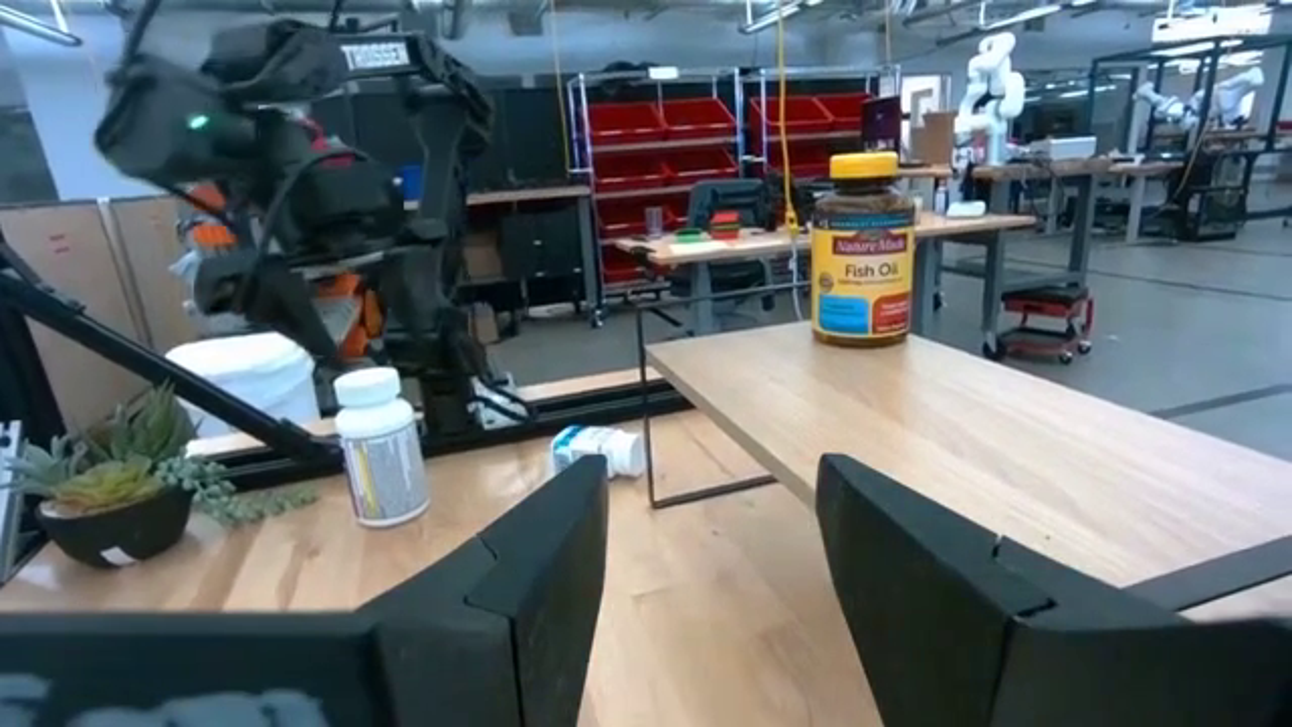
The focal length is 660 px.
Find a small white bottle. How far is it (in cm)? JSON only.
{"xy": [374, 417], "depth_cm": 53.7}
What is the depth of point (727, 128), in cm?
463.9
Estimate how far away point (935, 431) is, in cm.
34.1
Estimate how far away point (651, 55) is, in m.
4.791
